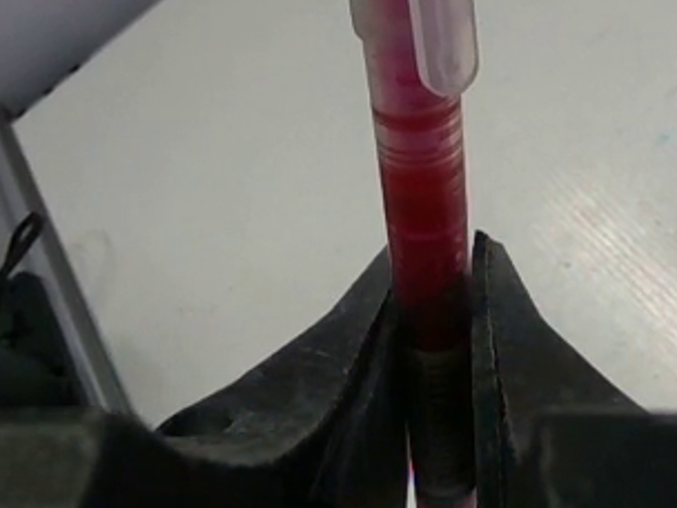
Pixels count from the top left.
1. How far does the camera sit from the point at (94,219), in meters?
0.668 meters
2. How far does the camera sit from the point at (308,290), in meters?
0.558 meters
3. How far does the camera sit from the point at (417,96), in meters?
0.090 meters
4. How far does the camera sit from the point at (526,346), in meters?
0.094 meters
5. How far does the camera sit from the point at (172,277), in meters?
0.613 meters
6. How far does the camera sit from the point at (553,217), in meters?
0.496 meters
